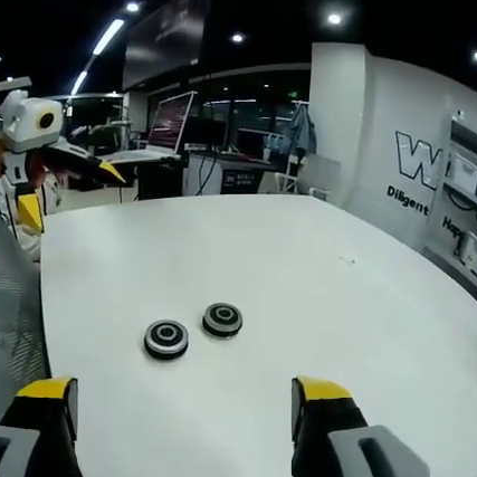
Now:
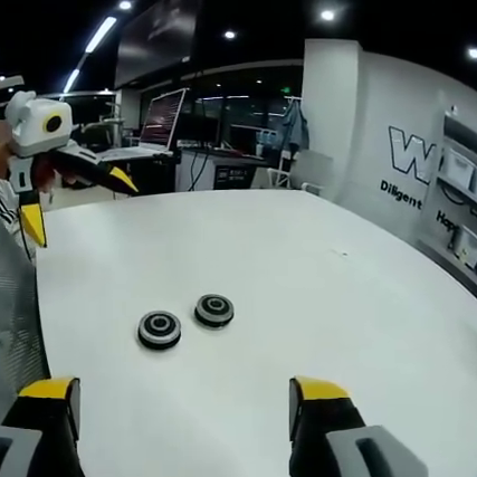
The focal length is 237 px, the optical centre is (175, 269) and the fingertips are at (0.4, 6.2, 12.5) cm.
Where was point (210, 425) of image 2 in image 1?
[216, 435]
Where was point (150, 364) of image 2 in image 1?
[155, 374]
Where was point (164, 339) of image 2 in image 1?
[171, 348]
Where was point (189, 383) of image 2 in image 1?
[195, 394]
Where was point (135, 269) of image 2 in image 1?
[141, 275]
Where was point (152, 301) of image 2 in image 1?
[158, 308]
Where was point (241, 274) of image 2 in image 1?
[249, 281]
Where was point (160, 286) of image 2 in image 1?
[165, 292]
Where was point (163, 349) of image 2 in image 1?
[169, 359]
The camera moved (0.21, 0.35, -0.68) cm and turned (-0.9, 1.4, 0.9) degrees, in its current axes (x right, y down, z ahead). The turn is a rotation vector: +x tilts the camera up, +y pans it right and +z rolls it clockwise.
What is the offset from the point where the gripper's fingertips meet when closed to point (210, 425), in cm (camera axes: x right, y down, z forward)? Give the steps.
Match in image 1: (216, 435)
Lens distortion: too large to triangulate
Estimated depth ~ 16.0 cm
Right of the camera ~ 2.8 cm
Down from the camera ~ 12.5 cm
From the fingertips = (right, down, depth) - fingertips = (2.8, 12.5, 16.0) - (0.4, 6.2, 12.5) = (2.4, 6.3, 3.5) cm
Between the fingers? no
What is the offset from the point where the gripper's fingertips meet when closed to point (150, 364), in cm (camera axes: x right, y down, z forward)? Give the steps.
Match in image 1: (155, 374)
Lens distortion: small
Without the rotation = (155, 374) rotated by (0.9, -1.4, -0.9) degrees = (151, 370)
Parallax in y = 370 - 364 = 6 px, too small to triangulate
Estimated depth ~ 20.9 cm
Right of the camera ~ -2.4 cm
Down from the camera ~ 8.9 cm
From the fingertips = (right, down, depth) - fingertips = (-2.4, 8.9, 20.9) - (0.4, 6.2, 12.5) = (-2.8, 2.7, 8.4) cm
Between the fingers? no
